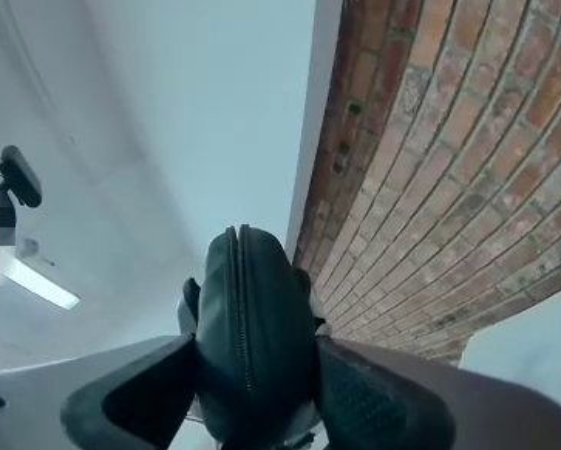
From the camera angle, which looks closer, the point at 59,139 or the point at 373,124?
the point at 373,124

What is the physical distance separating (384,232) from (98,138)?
83.32 inches

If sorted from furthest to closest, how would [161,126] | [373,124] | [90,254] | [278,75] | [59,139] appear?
[90,254] → [59,139] → [161,126] → [373,124] → [278,75]

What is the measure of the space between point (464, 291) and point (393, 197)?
0.366 meters

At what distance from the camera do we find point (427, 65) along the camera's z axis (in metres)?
0.367

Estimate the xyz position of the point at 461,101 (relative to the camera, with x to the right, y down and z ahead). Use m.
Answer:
(0.352, -0.233, 0.365)

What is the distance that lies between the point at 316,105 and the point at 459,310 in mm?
758

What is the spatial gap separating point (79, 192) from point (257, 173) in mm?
1910

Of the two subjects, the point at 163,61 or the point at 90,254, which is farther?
the point at 90,254

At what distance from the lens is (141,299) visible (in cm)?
280.8

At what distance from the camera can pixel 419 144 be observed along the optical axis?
48.3cm

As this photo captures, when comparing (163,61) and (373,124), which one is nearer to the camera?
(373,124)

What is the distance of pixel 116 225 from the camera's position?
2.160 meters

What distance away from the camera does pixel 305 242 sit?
1107mm

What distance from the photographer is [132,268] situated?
270.8 cm

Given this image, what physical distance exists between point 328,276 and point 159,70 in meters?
1.206

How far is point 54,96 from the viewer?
1.073m

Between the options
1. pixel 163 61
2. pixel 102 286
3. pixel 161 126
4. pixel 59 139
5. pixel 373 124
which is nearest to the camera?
pixel 373 124

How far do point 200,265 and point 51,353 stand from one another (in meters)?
2.641

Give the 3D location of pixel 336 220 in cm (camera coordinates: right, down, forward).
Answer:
(20.5, -1.7, 85.6)

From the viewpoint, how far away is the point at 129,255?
8.323 ft

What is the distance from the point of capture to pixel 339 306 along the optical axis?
1.273 m

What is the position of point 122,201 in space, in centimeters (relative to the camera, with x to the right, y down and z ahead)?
(-159.7, -23.6, 205.7)
